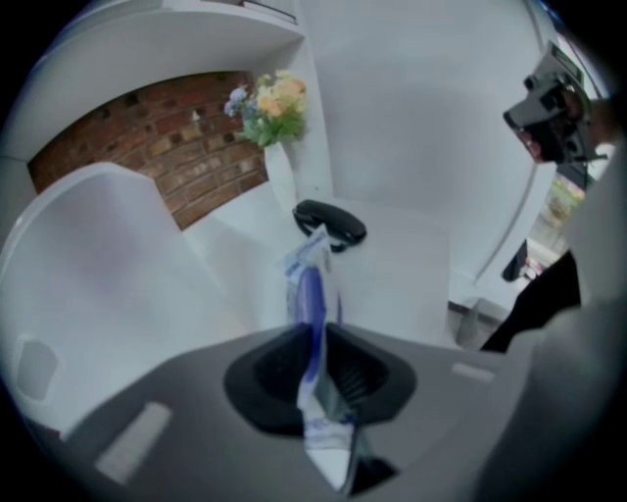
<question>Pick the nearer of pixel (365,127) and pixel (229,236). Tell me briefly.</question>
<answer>I'd say pixel (365,127).</answer>
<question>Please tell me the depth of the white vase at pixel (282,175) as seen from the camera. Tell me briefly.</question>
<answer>That's 16 in.</answer>
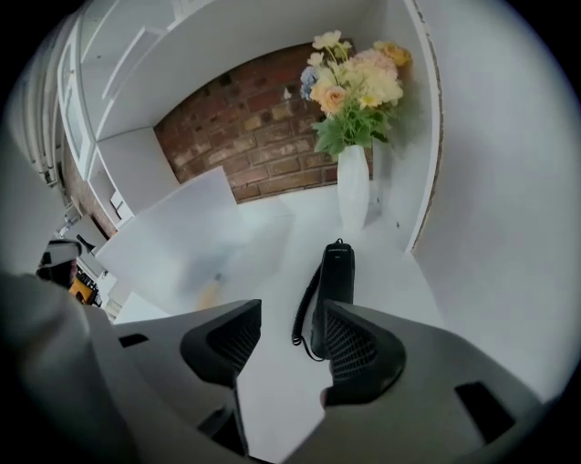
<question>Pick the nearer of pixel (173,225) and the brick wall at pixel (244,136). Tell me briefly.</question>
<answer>I'd say pixel (173,225).</answer>
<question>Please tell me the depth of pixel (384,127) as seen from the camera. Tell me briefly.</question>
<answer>That's 6 in.</answer>
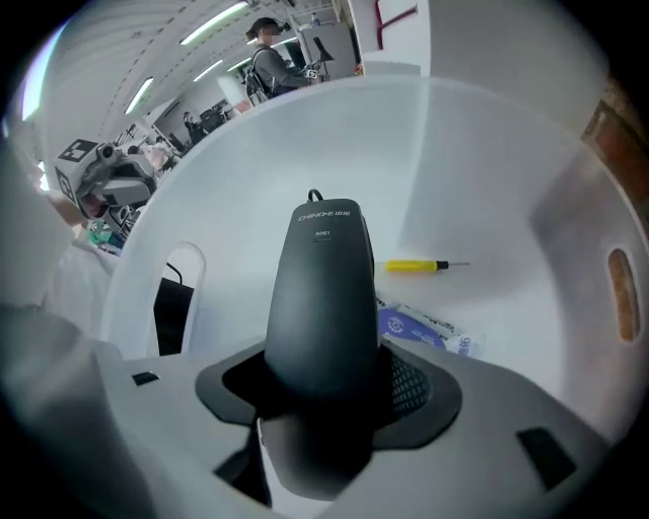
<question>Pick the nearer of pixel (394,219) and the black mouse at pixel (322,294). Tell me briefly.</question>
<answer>I'd say the black mouse at pixel (322,294).</answer>
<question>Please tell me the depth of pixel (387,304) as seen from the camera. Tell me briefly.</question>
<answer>That's 8 in.</answer>
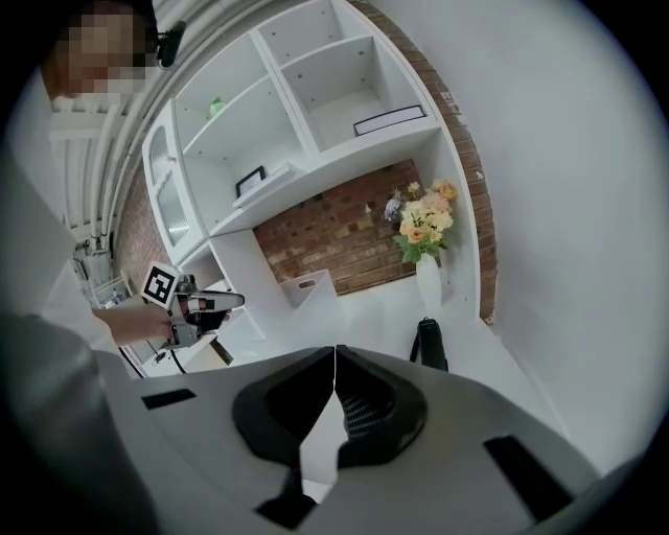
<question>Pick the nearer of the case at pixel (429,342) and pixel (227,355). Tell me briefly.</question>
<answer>I'd say the case at pixel (429,342).</answer>
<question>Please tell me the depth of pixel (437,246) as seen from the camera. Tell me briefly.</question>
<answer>That's 15 in.</answer>
